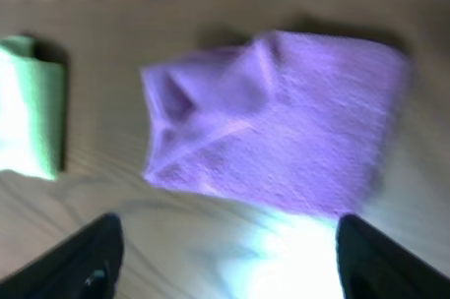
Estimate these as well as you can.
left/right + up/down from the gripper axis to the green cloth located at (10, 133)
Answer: Left: 24.4 centimeters / down: 9.0 centimeters.
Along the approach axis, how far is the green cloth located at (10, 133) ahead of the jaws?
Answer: Approximately 24.4 centimeters.
